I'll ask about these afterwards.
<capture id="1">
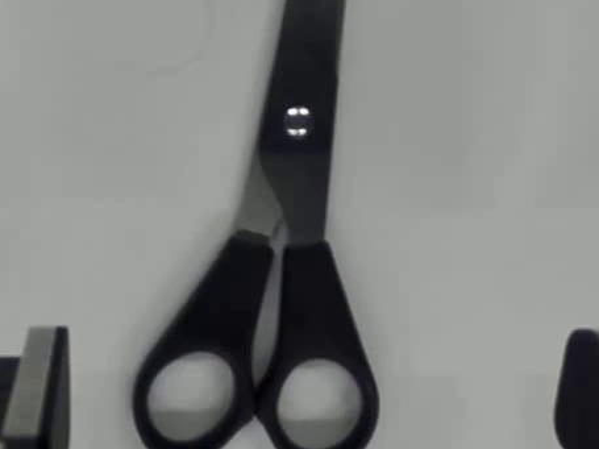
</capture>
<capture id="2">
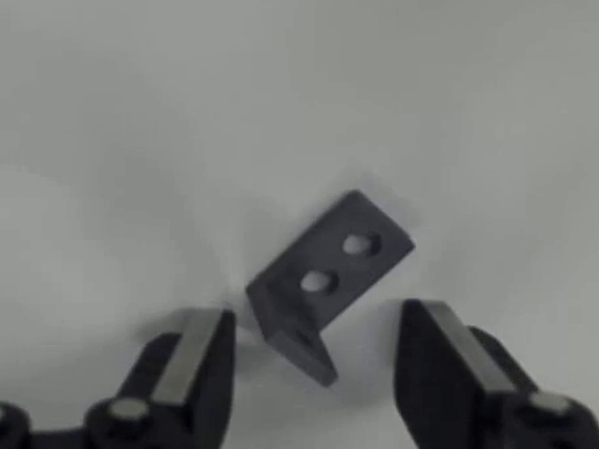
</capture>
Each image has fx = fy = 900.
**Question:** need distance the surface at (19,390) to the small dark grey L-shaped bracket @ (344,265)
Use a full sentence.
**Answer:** The vector from the surface at (19,390) to the small dark grey L-shaped bracket @ (344,265) has a length of 0.063 m.

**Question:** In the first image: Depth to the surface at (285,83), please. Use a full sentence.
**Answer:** The range from the camera to the surface at (285,83) is 0.171 m.

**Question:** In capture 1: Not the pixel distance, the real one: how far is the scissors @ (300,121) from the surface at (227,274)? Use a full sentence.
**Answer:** distance from the scissors @ (300,121) to the surface at (227,274) is roughly 0.033 m

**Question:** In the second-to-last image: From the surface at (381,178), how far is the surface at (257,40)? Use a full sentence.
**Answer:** The vector from the surface at (381,178) to the surface at (257,40) has a length of 0.037 m.

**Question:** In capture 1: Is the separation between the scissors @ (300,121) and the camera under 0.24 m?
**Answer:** yep

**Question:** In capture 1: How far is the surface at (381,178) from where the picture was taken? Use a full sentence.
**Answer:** Relative to the camera, the surface at (381,178) sits at a depth of 0.182 m.

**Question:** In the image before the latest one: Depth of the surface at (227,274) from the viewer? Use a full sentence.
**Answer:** The range from the camera to the surface at (227,274) is 0.180 m.

